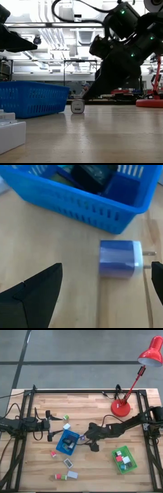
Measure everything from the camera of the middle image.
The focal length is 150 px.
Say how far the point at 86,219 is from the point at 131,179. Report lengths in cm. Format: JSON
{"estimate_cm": 8.5}
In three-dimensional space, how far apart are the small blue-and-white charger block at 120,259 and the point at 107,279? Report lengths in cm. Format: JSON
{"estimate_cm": 3.1}
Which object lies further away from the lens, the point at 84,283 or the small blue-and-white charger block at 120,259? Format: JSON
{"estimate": "point at 84,283"}
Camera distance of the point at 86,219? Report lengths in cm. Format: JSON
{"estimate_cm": 15.0}
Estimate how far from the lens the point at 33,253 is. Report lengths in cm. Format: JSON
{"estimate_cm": 15.5}
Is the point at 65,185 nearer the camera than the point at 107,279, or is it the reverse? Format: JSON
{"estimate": "point at 65,185"}
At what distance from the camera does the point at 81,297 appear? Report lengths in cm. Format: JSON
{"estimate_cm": 13.1}
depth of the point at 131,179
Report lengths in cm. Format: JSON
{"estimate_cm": 17.8}
